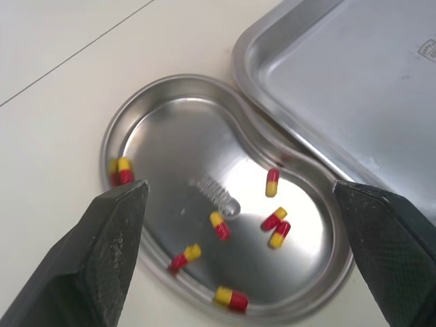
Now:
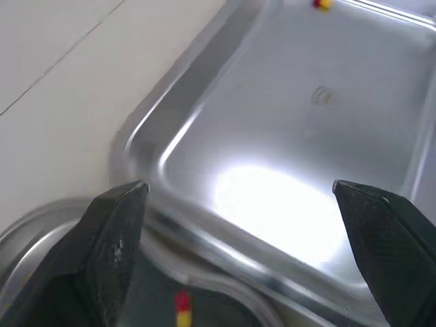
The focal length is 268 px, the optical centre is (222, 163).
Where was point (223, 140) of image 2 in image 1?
[326, 65]
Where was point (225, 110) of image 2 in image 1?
[334, 42]
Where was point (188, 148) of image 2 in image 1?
[294, 64]
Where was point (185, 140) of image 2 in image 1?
[293, 58]
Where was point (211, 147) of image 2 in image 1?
[314, 68]
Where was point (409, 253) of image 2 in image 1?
on the gripper
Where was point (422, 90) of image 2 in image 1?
out of view
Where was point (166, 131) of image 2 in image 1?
[279, 46]
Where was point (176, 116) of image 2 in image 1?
[290, 36]
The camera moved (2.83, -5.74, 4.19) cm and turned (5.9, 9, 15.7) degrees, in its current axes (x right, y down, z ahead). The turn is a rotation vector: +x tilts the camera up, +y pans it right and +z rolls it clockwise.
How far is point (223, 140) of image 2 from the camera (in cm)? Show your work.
In image 1: (326, 65)
Lens distortion: small
Corrected for the turn = (326, 65) rotated by (-5.9, -9, -15.7) degrees = (254, 81)
Parallax in y = 81 - 140 = -59 px
Pixels from centre = 81 - 163 = -82 px
Depth = (focal length × move down - pixels from centre × move ahead) / parallax = (268 × (-5.74) - (-82) × 4.19) / (-59) = (-1538.32 - (-343.58)) / (-59) = -1194.74 / (-59) = 20.2 cm
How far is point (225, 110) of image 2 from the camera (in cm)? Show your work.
In image 1: (334, 42)
Lens distortion: small
Corrected for the turn = (334, 42) rotated by (-5.9, -9, -15.7) degrees = (254, 60)
Parallax in y = 60 - 110 = -50 px
Pixels from centre = 60 - 163 = -103 px
Depth = (focal length × move down - pixels from centre × move ahead) / parallax = (268 × (-5.74) - (-103) × 4.19) / (-50) = (-1538.32 - (-431.57)) / (-50) = -1106.75 / (-50) = 22.1 cm
